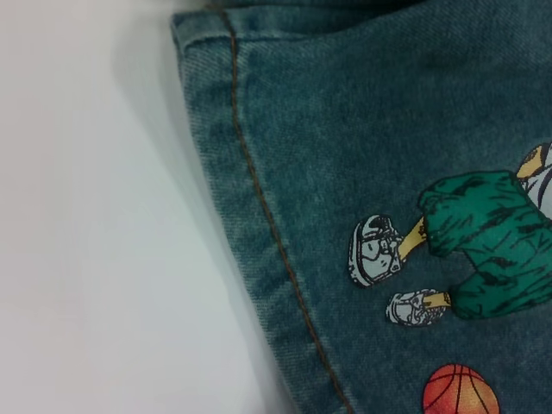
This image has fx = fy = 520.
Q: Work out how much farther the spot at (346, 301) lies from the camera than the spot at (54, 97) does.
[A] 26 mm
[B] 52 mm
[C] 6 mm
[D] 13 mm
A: A
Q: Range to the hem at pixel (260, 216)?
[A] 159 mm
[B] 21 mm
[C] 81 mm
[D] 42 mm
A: A
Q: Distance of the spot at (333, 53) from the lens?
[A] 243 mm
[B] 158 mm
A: B
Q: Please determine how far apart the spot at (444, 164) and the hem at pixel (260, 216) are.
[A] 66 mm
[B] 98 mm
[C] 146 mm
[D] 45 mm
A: A
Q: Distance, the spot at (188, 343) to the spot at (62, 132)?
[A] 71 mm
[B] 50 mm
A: A
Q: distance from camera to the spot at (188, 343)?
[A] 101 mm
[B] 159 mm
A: B
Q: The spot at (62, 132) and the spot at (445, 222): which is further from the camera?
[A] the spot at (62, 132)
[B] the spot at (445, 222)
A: B
